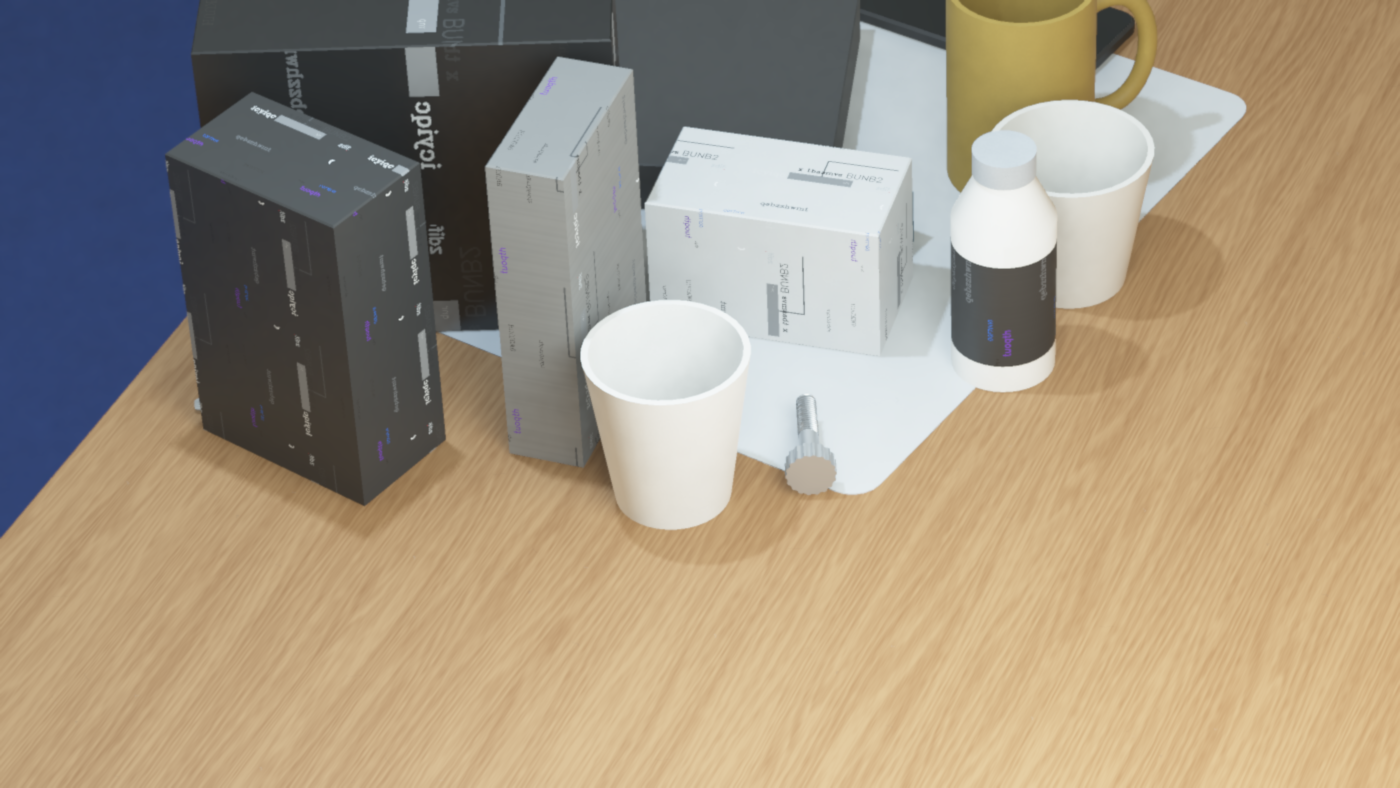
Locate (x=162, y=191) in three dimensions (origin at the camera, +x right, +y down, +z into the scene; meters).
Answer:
(-0.448, -0.169, 3.684)

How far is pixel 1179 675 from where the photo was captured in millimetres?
1949

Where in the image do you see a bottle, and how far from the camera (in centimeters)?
(1003, 268), 206.3 centimeters

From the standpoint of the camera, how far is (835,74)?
7.456 ft

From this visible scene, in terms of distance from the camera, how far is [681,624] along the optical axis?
1988 millimetres

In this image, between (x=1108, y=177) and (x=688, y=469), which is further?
(x=1108, y=177)

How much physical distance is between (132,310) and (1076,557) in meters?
1.673

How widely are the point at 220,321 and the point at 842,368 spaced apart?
302 mm

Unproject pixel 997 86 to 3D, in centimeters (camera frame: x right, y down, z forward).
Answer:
(14.7, -15.2, 217.7)

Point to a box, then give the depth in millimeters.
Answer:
(784, 237), 2104 millimeters

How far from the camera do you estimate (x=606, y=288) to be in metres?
2.059

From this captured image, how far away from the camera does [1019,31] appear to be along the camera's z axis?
215.4 centimetres

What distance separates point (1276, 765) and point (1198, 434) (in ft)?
0.745

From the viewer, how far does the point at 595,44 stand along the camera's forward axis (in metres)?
2.056

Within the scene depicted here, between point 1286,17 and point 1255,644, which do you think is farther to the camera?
point 1286,17

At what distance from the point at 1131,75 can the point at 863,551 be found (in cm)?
34.9

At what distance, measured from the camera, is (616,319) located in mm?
2031

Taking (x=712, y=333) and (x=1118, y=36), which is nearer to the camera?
(x=712, y=333)

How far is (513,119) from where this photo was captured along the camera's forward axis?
208.3 centimetres
